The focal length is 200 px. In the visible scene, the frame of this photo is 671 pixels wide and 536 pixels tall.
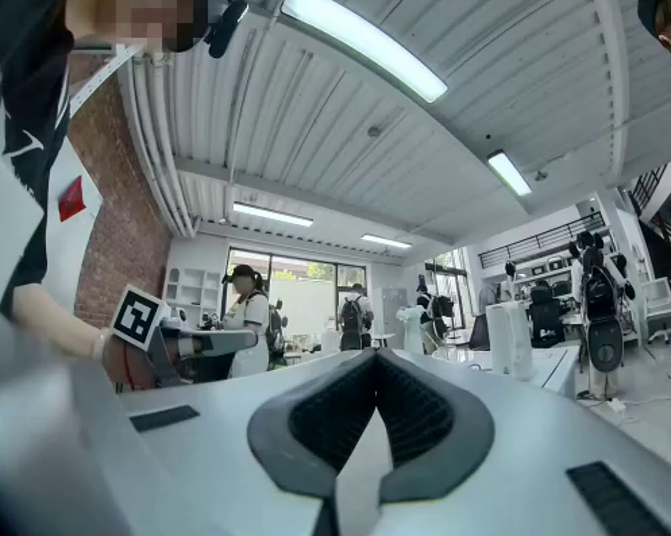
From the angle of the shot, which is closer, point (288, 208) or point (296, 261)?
point (288, 208)

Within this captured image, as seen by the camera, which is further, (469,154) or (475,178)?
(475,178)

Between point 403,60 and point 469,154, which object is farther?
point 469,154

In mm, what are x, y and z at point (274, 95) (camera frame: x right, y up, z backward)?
(-643, 1587, -1544)

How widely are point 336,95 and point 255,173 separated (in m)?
1.638

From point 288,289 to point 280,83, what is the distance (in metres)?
4.151

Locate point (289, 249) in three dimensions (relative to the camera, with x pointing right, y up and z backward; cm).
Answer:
(-112.2, 44.8, -499.7)

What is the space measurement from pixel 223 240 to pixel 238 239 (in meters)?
0.325

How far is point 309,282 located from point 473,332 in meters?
3.796

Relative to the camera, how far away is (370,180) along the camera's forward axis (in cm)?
273.2

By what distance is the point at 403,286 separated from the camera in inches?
223.46

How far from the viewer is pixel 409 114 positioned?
1624 mm

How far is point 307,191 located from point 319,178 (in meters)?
0.343

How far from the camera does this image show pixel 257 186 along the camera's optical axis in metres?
2.740

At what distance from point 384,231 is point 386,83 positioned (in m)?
3.393

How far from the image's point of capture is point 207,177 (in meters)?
2.481

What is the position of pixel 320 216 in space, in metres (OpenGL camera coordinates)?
(-0.300, 0.976, -3.863)

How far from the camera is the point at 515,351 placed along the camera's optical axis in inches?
17.67

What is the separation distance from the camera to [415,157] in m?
2.207

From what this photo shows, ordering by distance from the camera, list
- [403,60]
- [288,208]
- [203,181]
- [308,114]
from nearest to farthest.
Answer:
1. [403,60]
2. [308,114]
3. [203,181]
4. [288,208]

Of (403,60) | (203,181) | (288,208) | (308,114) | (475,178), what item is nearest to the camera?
(403,60)

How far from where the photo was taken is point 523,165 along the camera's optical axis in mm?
1932

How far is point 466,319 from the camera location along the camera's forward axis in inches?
227.30
